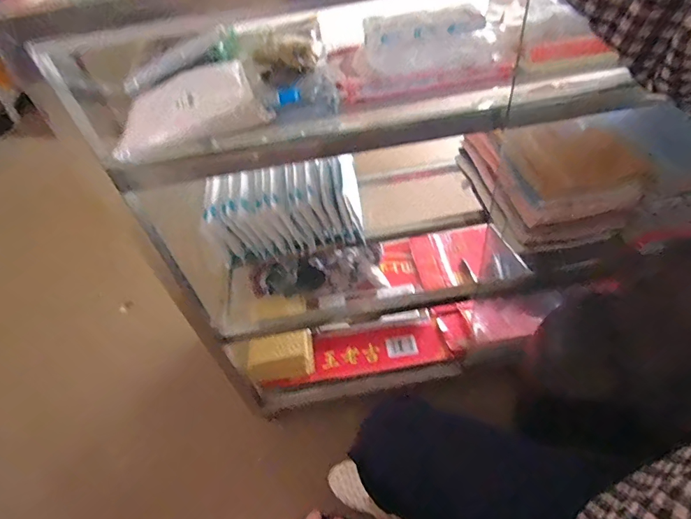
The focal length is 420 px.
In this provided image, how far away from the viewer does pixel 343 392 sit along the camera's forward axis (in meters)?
0.972

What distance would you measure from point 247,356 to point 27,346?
0.888m

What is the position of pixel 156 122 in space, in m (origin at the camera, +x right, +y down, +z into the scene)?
(-0.228, -0.165, 0.502)

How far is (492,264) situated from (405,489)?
71.7 cm

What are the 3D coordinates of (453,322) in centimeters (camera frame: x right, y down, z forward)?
(26.0, 15.0, 99.5)

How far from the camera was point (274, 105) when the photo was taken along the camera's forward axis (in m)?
0.577

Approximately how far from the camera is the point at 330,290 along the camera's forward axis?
1107mm

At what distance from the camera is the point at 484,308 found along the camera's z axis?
3.291 feet

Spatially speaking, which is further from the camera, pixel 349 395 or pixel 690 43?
pixel 349 395

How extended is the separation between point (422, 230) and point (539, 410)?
49.6cm

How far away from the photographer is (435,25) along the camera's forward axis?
59.4 cm

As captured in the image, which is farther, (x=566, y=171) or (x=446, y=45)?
(x=566, y=171)

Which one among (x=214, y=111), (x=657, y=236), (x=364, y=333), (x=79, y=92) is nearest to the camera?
(x=214, y=111)

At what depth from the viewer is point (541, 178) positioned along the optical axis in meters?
0.719

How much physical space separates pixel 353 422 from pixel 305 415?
0.378 feet

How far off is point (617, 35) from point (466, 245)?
3.048 feet

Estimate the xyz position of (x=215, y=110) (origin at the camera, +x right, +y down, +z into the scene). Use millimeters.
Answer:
(-152, -175, 487)

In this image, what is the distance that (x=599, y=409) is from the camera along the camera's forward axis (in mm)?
523

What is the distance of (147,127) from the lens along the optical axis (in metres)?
0.503

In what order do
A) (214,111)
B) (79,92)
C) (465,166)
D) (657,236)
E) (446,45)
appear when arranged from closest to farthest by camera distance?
1. (214,111)
2. (79,92)
3. (446,45)
4. (657,236)
5. (465,166)

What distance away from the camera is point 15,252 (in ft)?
5.258

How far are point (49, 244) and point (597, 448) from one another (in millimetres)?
1802

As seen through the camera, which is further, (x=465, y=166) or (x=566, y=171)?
(x=465, y=166)
